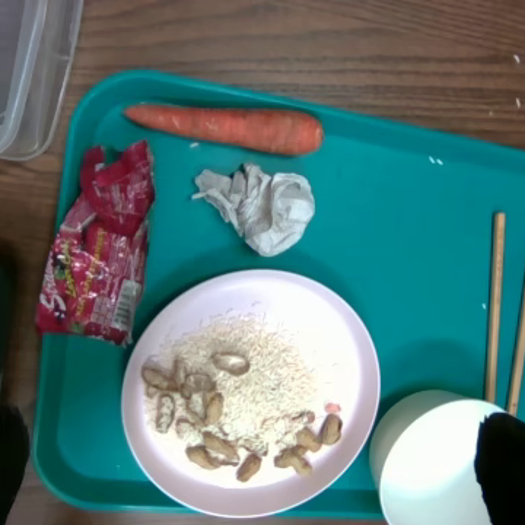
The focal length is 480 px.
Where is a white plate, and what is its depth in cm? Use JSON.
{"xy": [296, 304], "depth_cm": 34.2}
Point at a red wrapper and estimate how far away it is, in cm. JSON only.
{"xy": [95, 267], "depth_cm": 30.1}
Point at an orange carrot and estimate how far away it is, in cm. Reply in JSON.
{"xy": [283, 131], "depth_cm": 30.5}
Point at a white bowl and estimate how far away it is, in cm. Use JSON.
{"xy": [448, 493], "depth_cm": 38.6}
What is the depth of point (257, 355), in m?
0.341
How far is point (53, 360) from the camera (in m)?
0.317
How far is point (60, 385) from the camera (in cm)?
32.7
